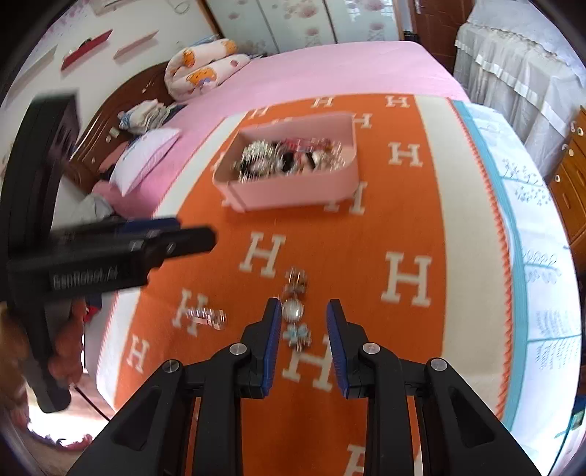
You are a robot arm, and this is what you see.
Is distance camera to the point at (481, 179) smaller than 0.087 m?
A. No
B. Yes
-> A
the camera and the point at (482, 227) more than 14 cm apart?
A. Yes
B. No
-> A
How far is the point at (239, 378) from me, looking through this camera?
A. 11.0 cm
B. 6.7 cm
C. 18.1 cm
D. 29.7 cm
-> B
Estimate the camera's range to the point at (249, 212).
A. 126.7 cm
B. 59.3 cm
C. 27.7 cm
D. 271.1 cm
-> C
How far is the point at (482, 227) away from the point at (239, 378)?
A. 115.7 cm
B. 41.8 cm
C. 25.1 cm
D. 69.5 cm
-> C
